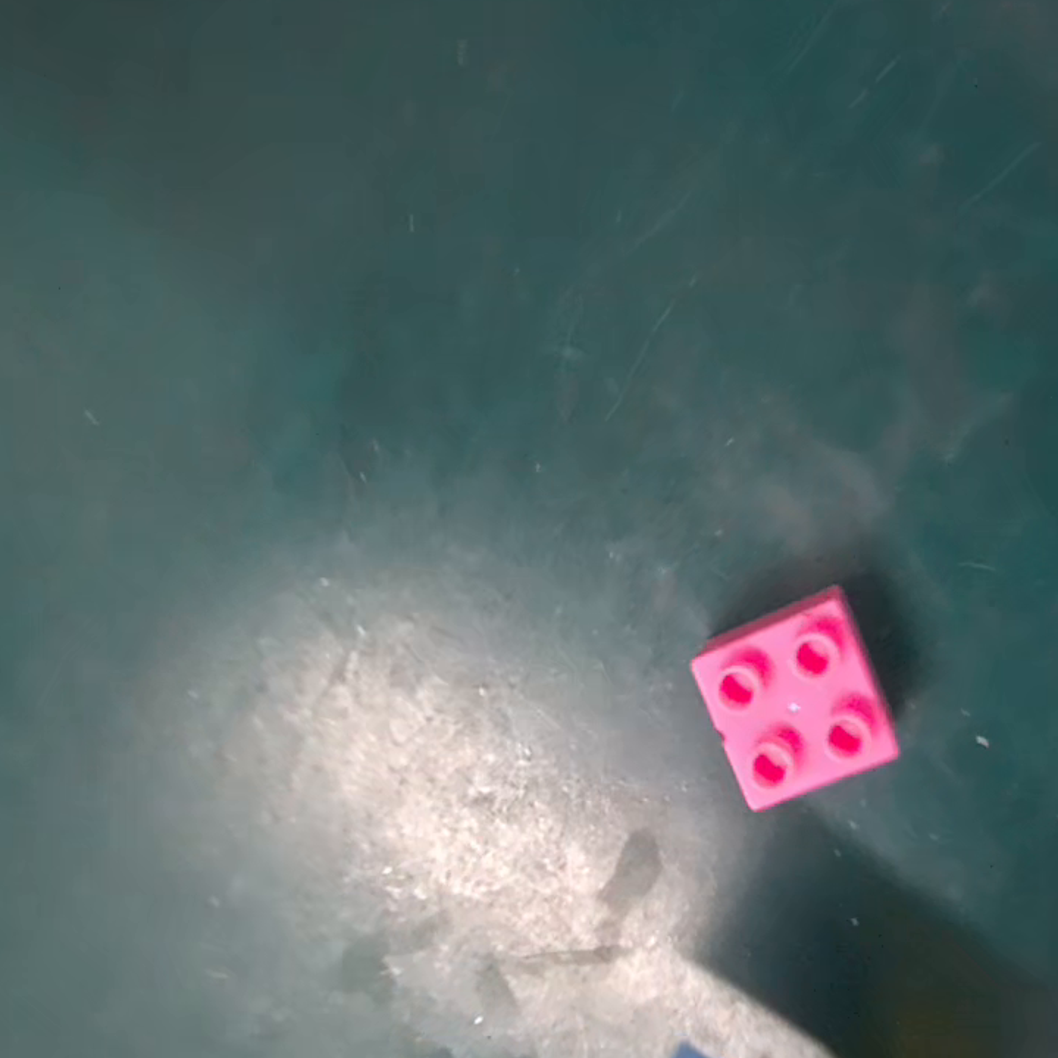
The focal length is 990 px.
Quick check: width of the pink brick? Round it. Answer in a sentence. A grasp on the pink brick requires a jaw opening of about 3 cm.
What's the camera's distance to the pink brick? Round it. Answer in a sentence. Measured from the camera, the pink brick is 20 cm away.
